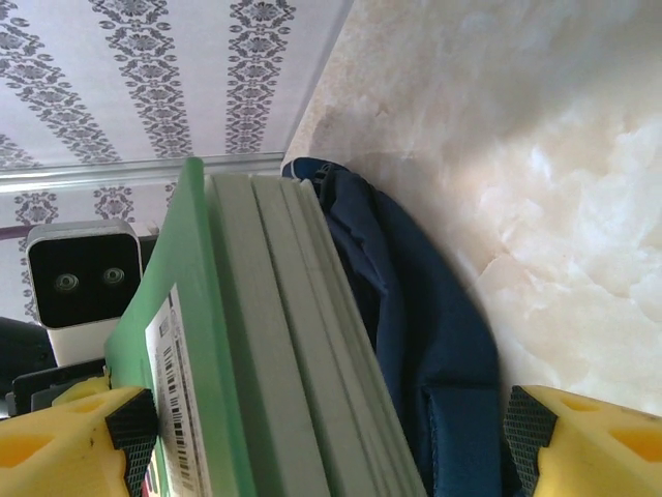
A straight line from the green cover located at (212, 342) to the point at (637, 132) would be 0.17 metres long.
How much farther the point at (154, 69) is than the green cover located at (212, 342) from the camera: 0.46 metres.
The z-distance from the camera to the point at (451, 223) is 0.27 metres.
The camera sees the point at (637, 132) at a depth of 0.15 metres.
